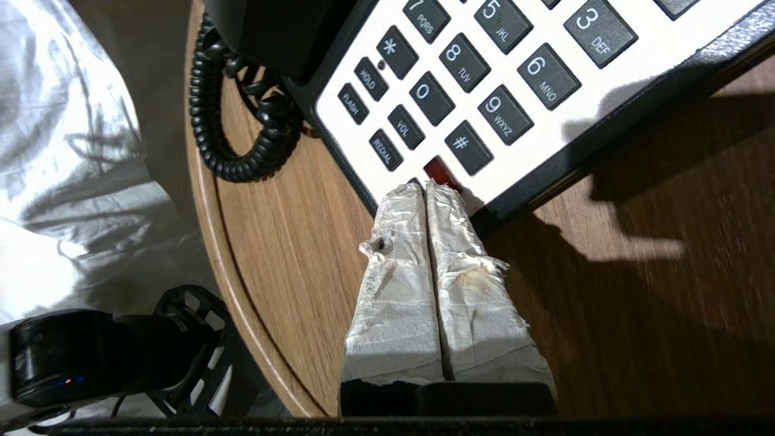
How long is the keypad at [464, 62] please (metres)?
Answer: 0.014 m.
